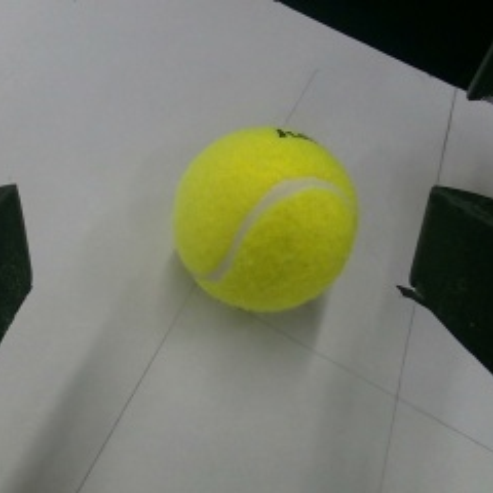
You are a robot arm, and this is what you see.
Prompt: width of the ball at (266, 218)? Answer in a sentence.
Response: The real width of the ball at (266, 218) is roughly 2.4 inches.

